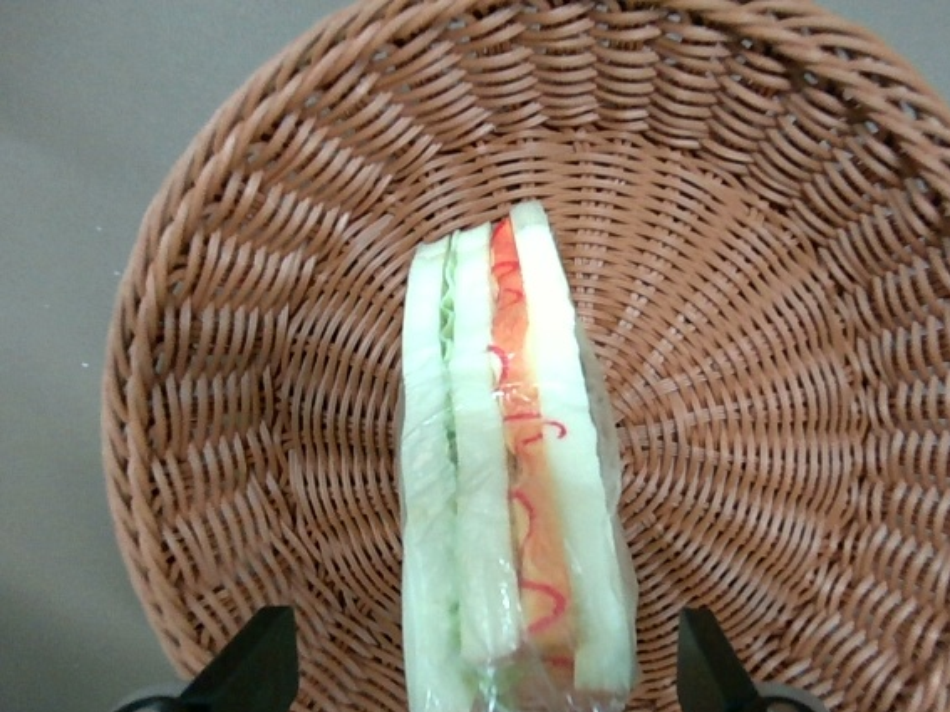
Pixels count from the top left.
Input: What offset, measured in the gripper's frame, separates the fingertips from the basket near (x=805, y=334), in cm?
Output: right by 10.6 cm / up by 6.7 cm / forward by 7.8 cm
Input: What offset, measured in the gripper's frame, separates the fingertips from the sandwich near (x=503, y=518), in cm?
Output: right by 0.4 cm / up by 3.0 cm / back by 1.2 cm
